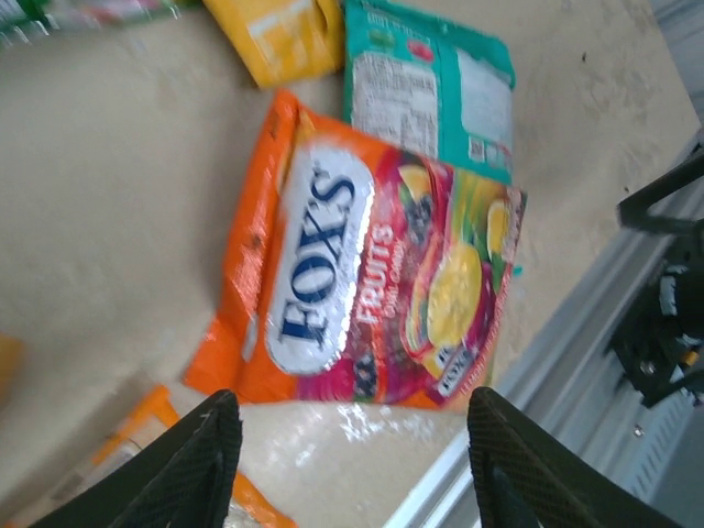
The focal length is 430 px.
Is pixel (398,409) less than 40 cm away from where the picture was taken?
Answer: Yes.
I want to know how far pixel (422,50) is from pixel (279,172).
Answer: 12.0 cm.
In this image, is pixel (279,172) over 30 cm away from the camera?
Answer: No.
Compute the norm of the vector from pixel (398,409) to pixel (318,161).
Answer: 13.9 cm.
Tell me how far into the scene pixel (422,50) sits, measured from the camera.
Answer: 23.8 cm.
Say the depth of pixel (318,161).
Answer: 18.5 cm.
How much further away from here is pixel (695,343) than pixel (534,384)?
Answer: 9.0 cm.
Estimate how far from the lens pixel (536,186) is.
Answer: 32.5 cm.
